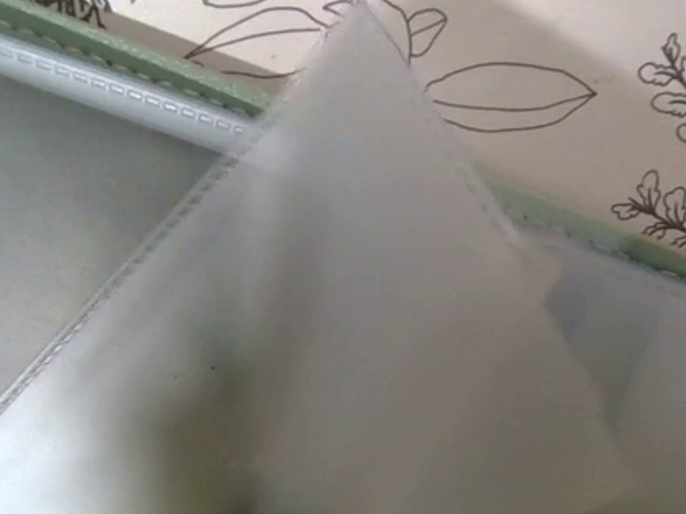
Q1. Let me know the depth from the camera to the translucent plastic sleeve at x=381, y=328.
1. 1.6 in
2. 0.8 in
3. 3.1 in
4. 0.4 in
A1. 3

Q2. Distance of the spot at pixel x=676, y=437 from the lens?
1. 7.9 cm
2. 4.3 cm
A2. 1

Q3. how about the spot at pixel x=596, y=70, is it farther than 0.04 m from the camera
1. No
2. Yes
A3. 2

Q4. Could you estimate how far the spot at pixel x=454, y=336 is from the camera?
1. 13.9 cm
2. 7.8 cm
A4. 2

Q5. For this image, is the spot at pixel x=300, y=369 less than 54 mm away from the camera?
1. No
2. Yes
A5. 1

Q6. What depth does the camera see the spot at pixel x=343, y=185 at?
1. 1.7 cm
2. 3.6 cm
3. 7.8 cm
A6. 3

